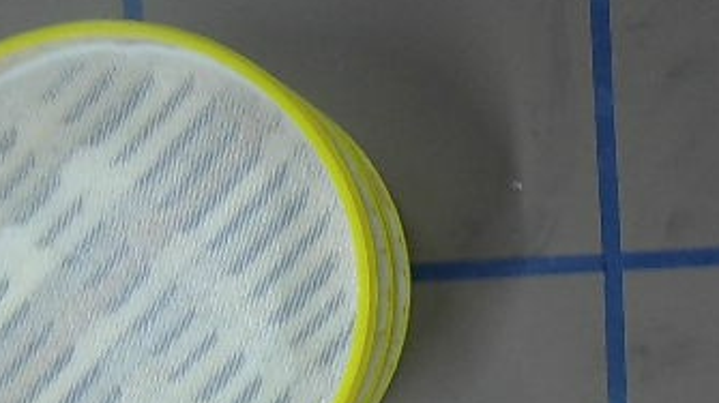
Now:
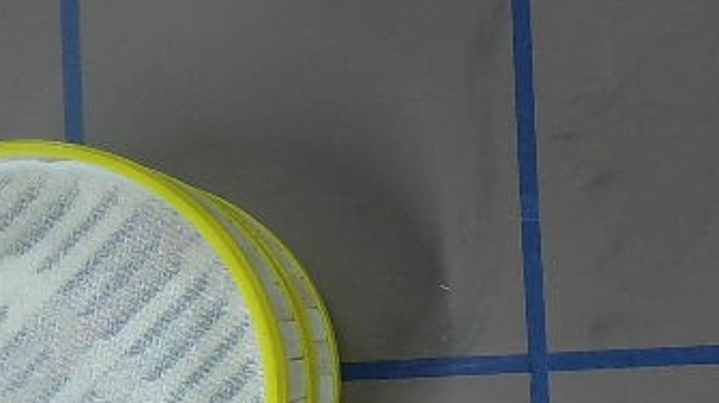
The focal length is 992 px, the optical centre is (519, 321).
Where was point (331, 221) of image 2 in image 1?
[400, 118]
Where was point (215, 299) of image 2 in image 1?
[297, 190]
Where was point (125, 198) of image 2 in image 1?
[202, 84]
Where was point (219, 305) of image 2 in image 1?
[301, 196]
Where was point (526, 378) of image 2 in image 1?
[600, 278]
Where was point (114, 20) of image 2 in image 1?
out of view
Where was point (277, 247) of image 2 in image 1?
[350, 142]
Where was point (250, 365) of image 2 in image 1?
[332, 259]
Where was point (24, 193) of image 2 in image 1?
[97, 80]
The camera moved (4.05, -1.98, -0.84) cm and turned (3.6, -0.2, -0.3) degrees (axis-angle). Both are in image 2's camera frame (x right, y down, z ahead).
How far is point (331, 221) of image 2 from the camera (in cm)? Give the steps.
Match in image 1: (400, 118)
Lens distortion: small
With the camera's turn undone = (400, 118) rotated by (-3.6, 0.2, 0.3) degrees = (406, 182)
Shift in x = 406 − 331 = 75 px
Pixels from centre = 406 − 519 = -113 px
Depth = (focal length × move right − pixels from centre × move ahead) / shift = (992 × 4.05 − (-113) × (-0.84)) / 75 = (4017.6 − 94.92) / 75 = 3922.68 / 75 = 52.3 cm
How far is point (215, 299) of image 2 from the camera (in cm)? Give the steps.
Match in image 1: (297, 190)
Lens distortion: small
With the camera's turn undone = (297, 190) rotated by (-3.6, 0.2, 0.3) degrees = (303, 252)
Shift in x = 303 − 215 = 88 px
Pixels from centre = 303 − 519 = -216 px
Depth = (focal length × move right − pixels from centre × move ahead) / shift = (992 × 4.05 − (-216) × (-0.84)) / 88 = (4017.6 − 181.44) / 88 = 3836.16 / 88 = 43.6 cm
